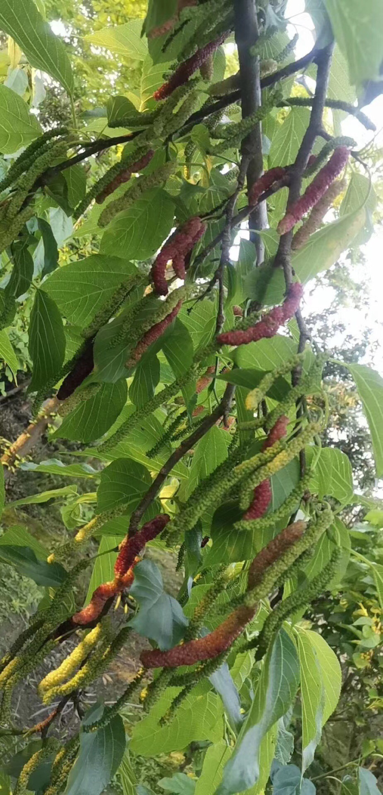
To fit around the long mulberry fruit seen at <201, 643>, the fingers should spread 0.6 inches.
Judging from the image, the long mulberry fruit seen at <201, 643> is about 3.2 inches long.
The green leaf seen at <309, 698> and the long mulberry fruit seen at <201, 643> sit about 7.8 inches from each other.
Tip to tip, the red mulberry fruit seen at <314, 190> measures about 2.9 inches.
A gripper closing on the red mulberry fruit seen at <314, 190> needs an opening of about 0.5 inches.
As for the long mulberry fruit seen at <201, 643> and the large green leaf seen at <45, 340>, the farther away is the large green leaf.
